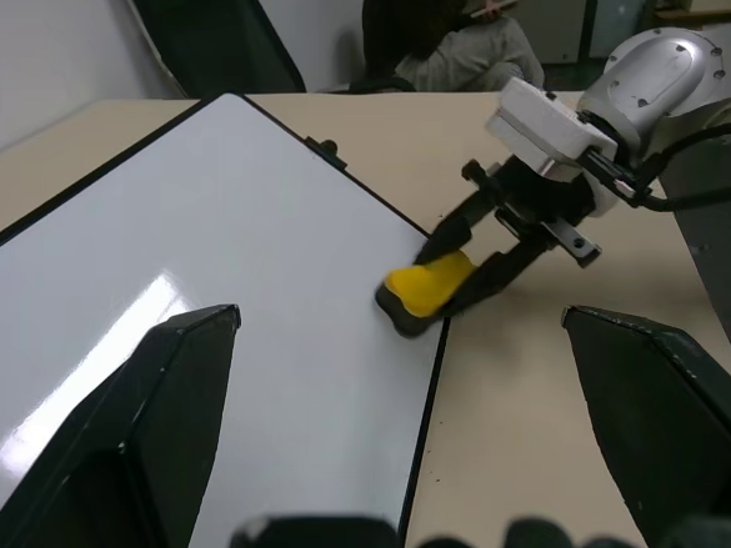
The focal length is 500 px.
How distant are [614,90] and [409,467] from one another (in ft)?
0.726

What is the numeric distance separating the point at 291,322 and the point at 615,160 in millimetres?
188

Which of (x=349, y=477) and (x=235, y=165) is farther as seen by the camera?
(x=235, y=165)

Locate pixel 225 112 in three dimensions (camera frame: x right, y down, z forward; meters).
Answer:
(-0.087, -0.100, 0.307)

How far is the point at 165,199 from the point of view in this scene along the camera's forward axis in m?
0.237

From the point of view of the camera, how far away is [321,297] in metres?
0.256

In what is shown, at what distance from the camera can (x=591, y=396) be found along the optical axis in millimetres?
92

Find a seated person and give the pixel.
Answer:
[444,34]

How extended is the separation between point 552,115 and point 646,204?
2.42 inches

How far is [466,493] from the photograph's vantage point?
220mm

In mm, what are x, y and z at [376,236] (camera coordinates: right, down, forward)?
(7, -24, 316)

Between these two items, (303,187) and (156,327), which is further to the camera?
(303,187)

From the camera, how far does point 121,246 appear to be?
0.678 ft

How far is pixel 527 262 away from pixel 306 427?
5.92 inches

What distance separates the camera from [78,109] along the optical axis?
30.10 inches

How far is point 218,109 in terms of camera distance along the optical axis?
30.5 centimetres

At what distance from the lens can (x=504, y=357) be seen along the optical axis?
0.283 m

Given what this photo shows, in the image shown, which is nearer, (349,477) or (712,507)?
(712,507)
